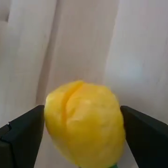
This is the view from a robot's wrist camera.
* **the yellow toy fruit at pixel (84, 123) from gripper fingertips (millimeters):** 25
